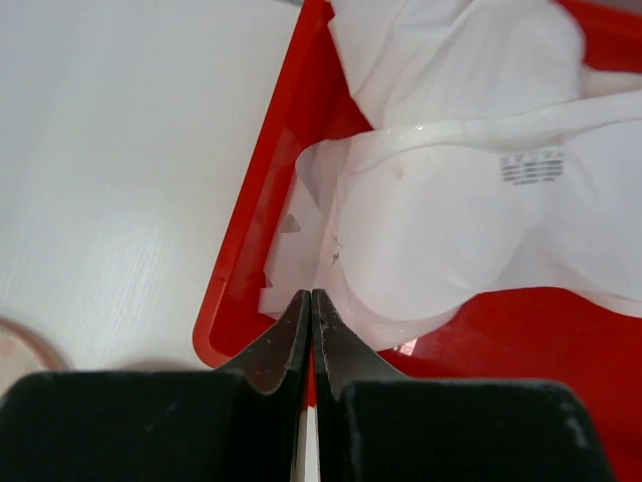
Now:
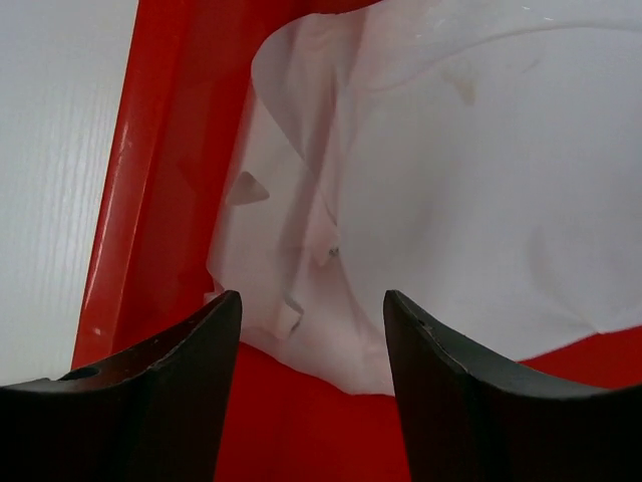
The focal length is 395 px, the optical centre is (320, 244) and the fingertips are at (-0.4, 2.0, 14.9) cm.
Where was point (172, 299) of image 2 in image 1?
[241, 292]
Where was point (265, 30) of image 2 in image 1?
[301, 147]
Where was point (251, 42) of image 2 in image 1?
[294, 153]
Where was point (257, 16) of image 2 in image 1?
[297, 141]
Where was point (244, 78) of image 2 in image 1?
[291, 169]
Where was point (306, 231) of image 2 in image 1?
[321, 250]
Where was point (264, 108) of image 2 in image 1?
[301, 183]
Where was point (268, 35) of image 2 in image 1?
[303, 149]
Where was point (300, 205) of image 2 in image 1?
[316, 232]
